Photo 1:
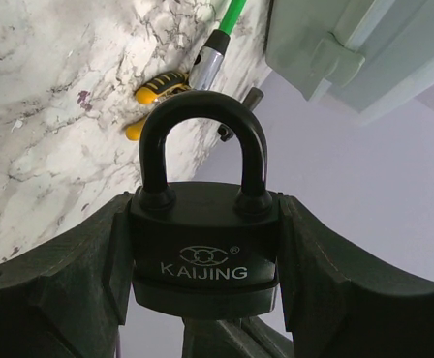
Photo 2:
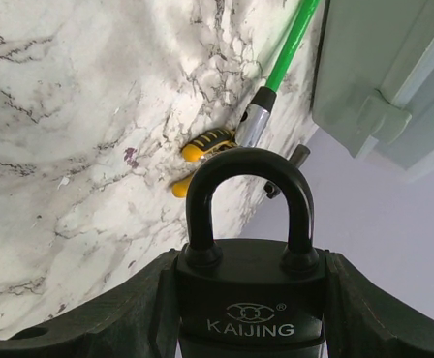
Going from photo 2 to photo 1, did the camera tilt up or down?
down
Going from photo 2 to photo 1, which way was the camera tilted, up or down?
down
